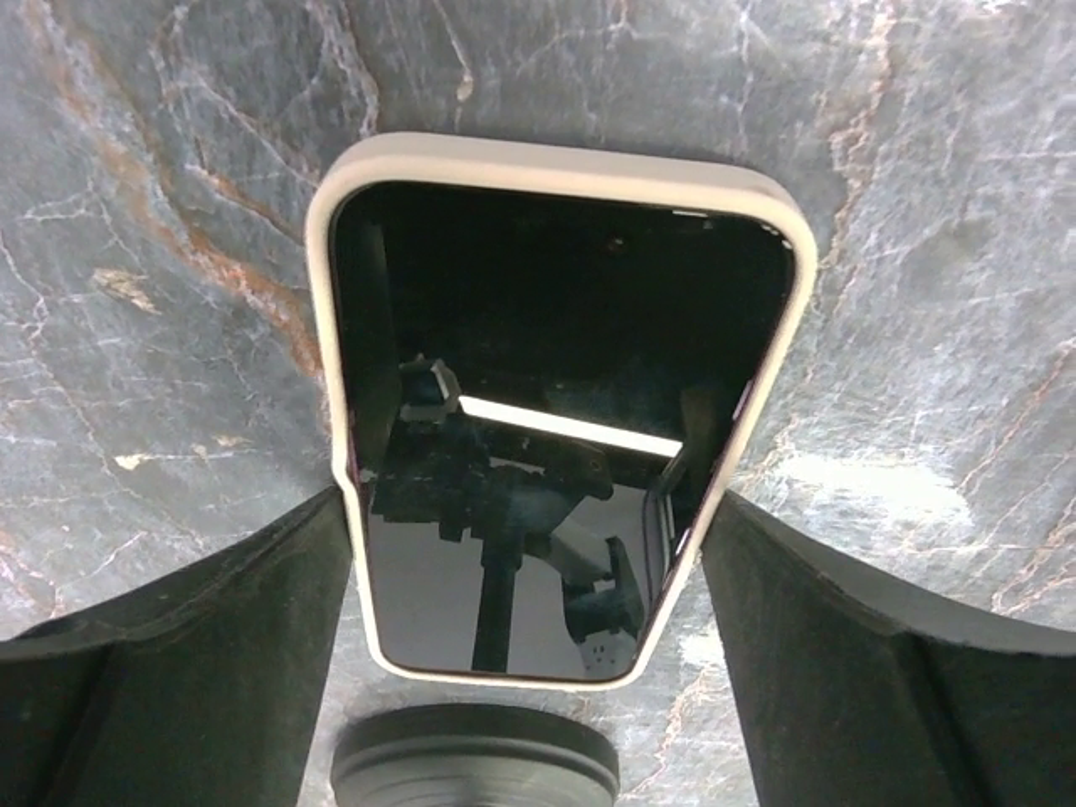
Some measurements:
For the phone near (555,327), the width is 0.078 m.
